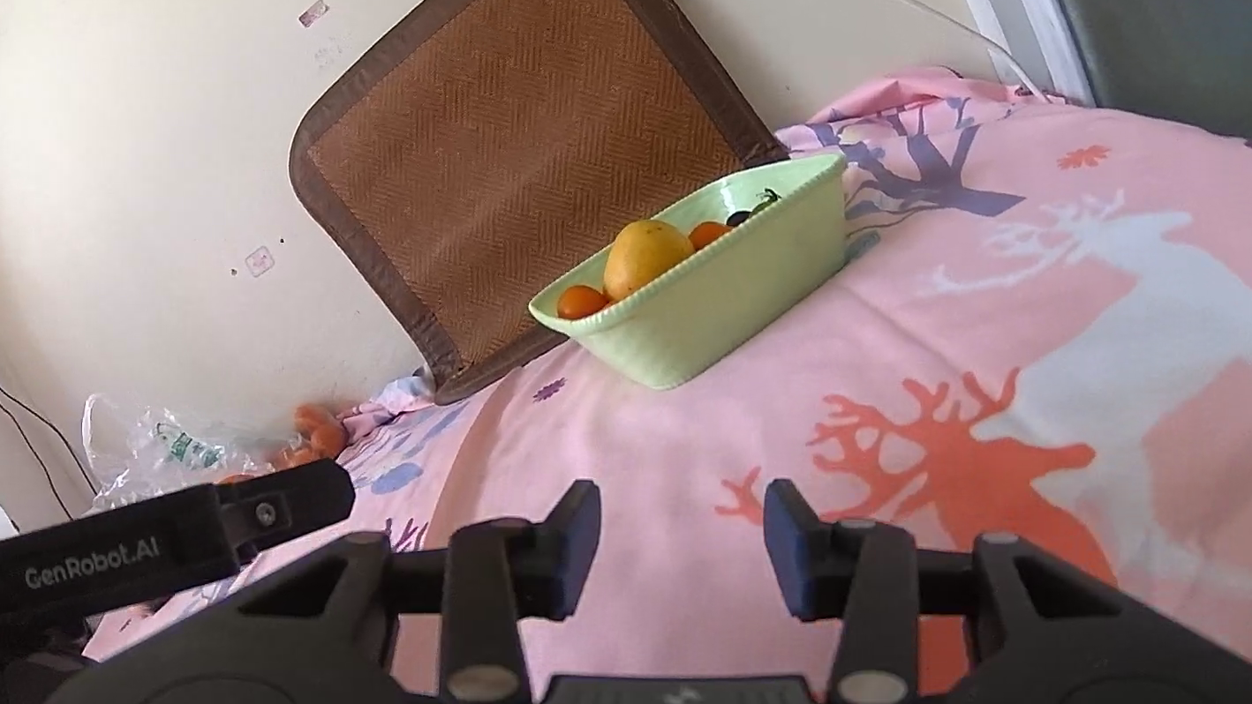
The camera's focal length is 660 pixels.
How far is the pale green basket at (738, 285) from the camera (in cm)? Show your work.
Physical size ≈ 15.1 cm
Edge pixels: (590, 351), (841, 186)
Size in the image = sqrt((841 - 590)^2 + (351 - 186)^2) = 300 px
Distance = focal length * physical size / size in the image = 660 * 15.1 / 300 = 33.2 cm
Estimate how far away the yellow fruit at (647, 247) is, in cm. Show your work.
Physical size ≈ 4.9 cm
Edge pixels: (604, 276), (677, 229)
Size in the image = sqrt((677 - 604)^2 + (276 - 229)^2) = 87 px
Distance = focal length * physical size / size in the image = 660 * 4.9 / 87 = 37.2 cm
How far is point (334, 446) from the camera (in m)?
0.62
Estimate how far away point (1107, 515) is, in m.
0.13
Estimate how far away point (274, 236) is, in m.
0.59
